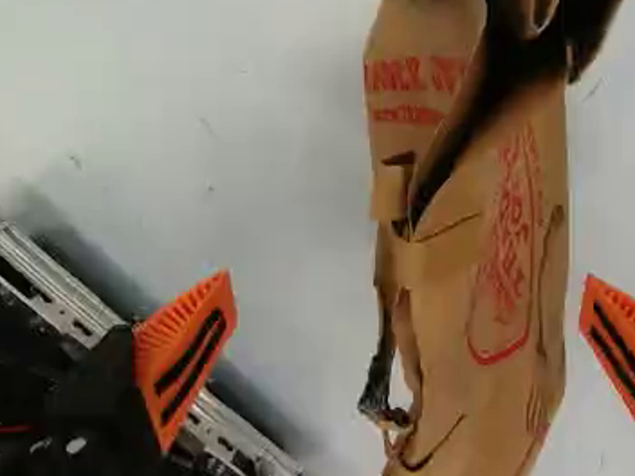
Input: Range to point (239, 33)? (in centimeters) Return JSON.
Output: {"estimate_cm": 43.4}
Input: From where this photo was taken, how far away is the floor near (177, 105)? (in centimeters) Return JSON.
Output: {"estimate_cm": 47.9}
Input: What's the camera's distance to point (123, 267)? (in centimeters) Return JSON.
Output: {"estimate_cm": 57.5}
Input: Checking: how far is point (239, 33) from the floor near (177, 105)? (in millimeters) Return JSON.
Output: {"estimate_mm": 102}
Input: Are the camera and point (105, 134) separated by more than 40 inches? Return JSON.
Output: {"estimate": false}
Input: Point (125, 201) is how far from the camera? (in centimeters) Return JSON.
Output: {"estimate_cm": 53.8}
